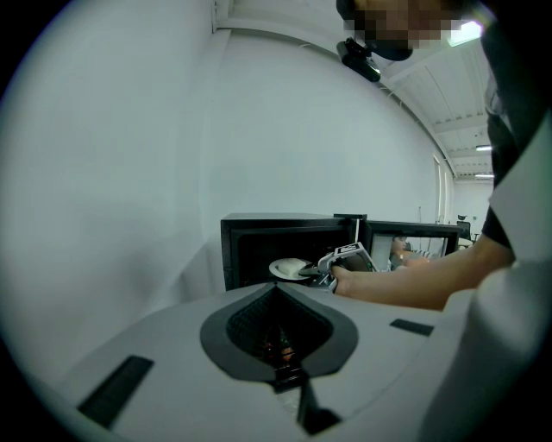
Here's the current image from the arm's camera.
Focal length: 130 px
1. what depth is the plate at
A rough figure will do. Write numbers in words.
Thirty-six centimetres.
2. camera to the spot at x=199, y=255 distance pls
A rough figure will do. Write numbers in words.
Sixty-nine centimetres.
